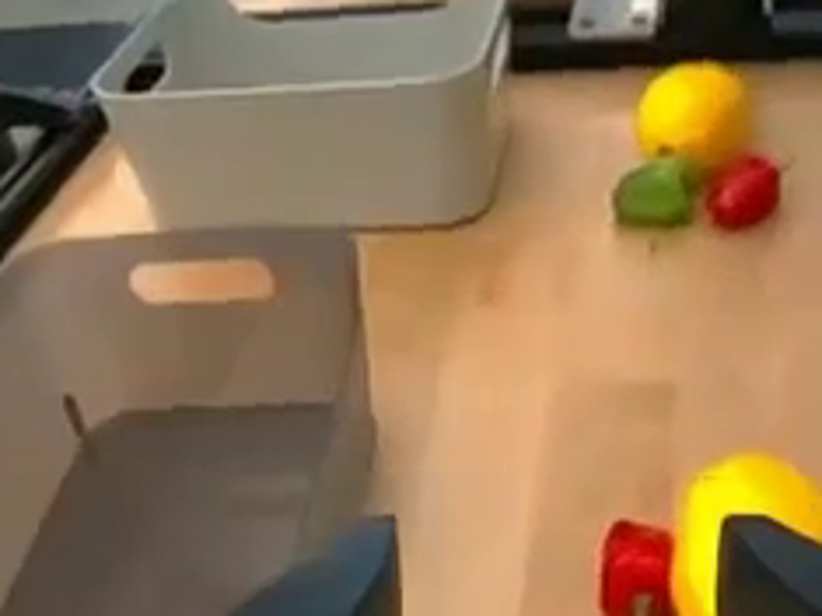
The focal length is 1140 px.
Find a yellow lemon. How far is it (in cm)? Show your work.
Location: (697, 117)
Endpoints: (638, 117), (750, 117)
Size in pixels = 750 - 638 = 112 px
Physical size ≈ 5.4 cm
Depth = focal length · physical size / size in pixels = 1140 · 5.4 / 112 = 55.0 cm
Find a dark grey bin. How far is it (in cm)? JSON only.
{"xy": [120, 463], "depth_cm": 45.4}
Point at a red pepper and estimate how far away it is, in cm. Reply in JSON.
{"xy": [634, 551], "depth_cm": 35.3}
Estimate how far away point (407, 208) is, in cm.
54.9
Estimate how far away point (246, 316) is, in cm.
44.1
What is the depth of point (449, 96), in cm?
50.5
